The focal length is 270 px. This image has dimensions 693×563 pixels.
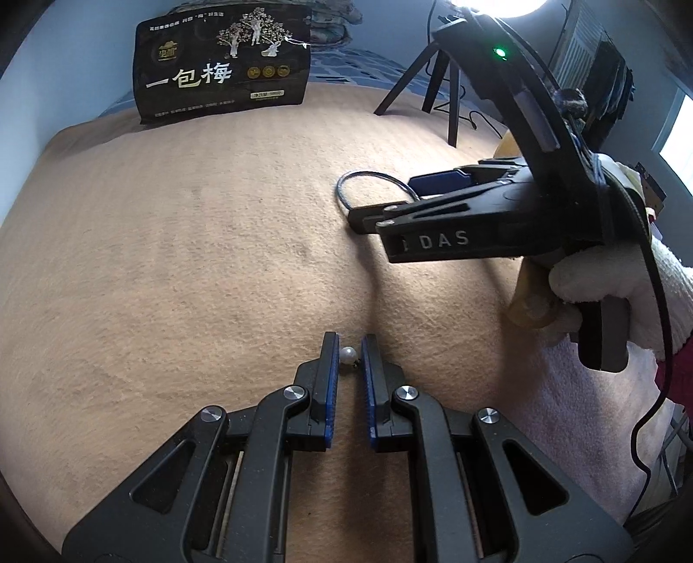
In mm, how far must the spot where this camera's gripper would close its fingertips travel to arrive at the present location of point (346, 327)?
8

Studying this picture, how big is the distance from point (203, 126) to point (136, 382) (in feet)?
0.91

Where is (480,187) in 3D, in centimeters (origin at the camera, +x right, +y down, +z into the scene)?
(6.2, -4.0, 10.9)

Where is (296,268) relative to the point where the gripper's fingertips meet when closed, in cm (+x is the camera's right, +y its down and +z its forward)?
(-2.9, -3.8, 2.0)

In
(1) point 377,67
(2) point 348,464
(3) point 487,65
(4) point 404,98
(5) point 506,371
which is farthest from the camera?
(1) point 377,67

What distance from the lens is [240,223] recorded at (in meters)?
0.16

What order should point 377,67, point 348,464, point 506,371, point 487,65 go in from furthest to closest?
point 377,67, point 506,371, point 348,464, point 487,65

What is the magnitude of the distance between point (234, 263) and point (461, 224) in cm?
12.0

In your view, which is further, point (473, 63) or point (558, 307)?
point (558, 307)

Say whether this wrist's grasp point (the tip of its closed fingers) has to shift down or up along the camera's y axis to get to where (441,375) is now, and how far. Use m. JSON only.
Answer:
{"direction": "down", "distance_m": 0.018}

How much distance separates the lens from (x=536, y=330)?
153mm

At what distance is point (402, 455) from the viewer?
99 mm

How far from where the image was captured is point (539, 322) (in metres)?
0.11

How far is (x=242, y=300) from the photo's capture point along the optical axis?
13.1 cm

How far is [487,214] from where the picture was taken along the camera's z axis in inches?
3.43

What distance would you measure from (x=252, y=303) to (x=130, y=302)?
7.6 centimetres

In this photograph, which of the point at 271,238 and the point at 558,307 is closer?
the point at 558,307

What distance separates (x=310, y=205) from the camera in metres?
0.18

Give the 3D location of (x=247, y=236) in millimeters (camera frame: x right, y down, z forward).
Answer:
(-62, -23, 158)

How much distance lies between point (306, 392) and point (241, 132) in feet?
0.88

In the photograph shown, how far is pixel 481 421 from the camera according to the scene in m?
0.06

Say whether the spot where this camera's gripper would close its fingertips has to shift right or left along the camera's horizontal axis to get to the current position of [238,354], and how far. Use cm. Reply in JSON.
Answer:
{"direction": "left", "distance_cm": 5.1}

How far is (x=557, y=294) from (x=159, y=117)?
419 millimetres

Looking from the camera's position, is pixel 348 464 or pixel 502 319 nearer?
pixel 348 464

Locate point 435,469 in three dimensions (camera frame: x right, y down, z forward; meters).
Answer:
(0.021, 0.047, 0.048)

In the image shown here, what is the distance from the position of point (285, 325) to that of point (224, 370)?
3.8 centimetres

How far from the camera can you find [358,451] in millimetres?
98
